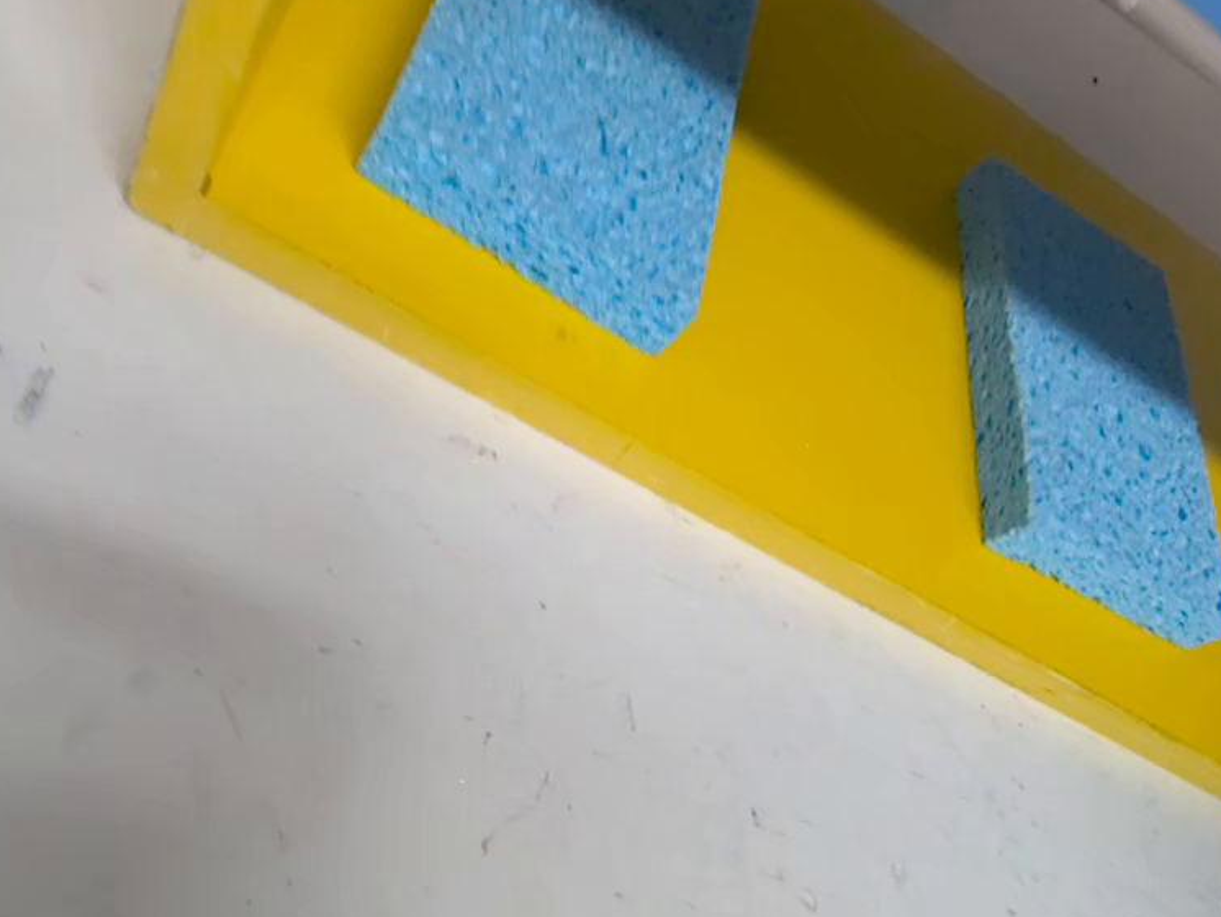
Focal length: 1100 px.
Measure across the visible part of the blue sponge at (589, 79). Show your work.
Real size: about 7.6 cm
Edge pixels: (433, 10), (729, 141)
Size in the image = sqrt((729 - 433)^2 + (141 - 10)^2) = 324 px
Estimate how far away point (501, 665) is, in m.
0.212
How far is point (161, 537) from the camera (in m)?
0.191
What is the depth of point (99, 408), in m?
0.194
